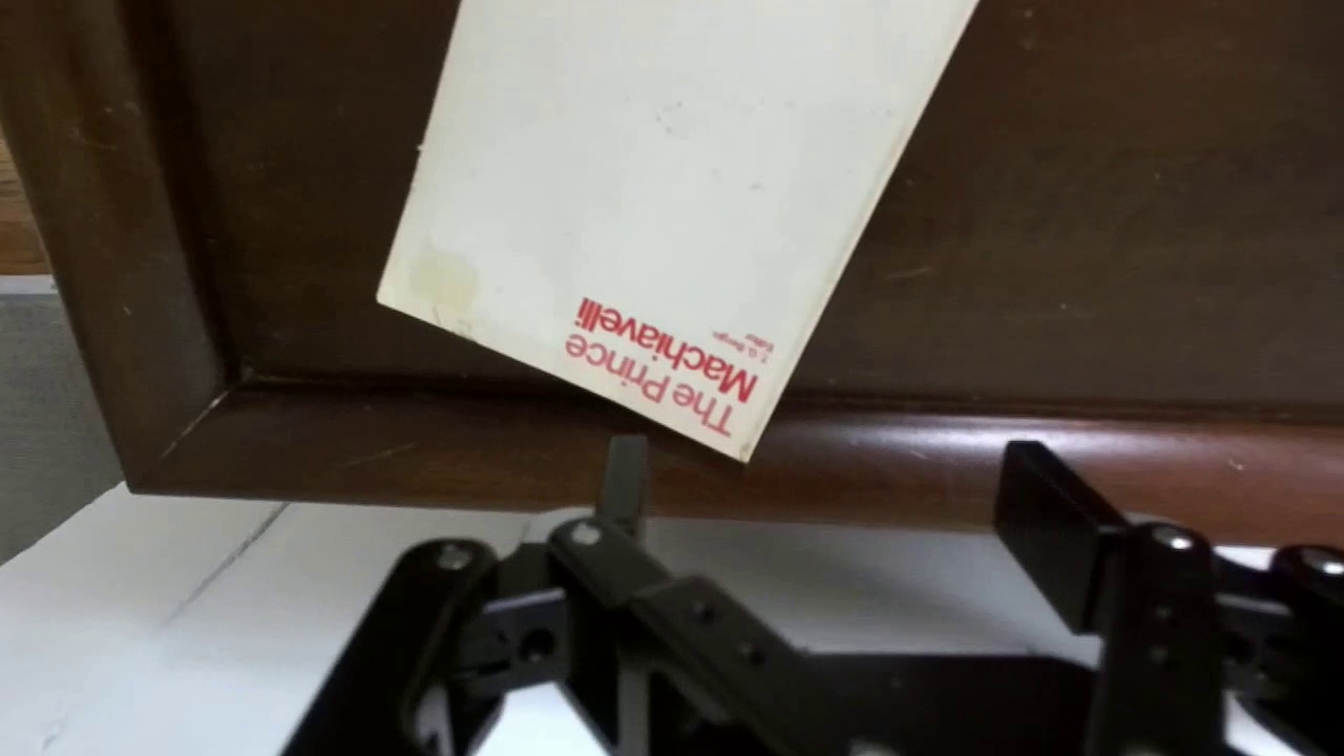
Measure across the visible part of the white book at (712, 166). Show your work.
Actual span ≈ 12.8 cm
Edge pixels: (448, 50), (862, 232)
Apparent span = √((862 − 448)² + (232 − 50)²) = 452 px
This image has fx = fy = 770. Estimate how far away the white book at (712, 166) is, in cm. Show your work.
Depth = focal length × actual span ÷ apparent span = 770 × 12.8 ÷ 452 = 21.8 cm
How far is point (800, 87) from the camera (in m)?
0.205
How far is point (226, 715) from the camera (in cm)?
36.0
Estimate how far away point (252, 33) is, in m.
0.227
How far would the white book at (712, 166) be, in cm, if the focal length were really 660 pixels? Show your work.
Depth = focal length × actual span ÷ apparent span = 660 × 12.8 ÷ 452 = 18.7 cm
